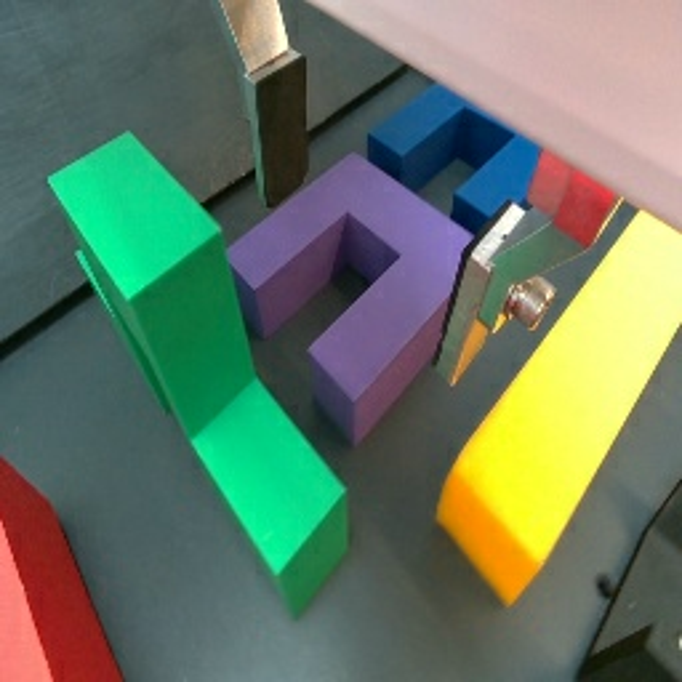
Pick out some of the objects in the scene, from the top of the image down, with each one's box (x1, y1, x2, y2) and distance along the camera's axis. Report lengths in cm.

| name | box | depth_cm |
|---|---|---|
| blue block | [368, 85, 541, 232] | 27.2 |
| green block | [48, 133, 349, 615] | 11.5 |
| purple U-shaped block | [229, 155, 472, 442] | 23.0 |
| red block | [554, 170, 618, 248] | 9.1 |
| yellow block | [437, 213, 682, 605] | 14.8 |
| red block | [0, 458, 123, 682] | 12.2 |

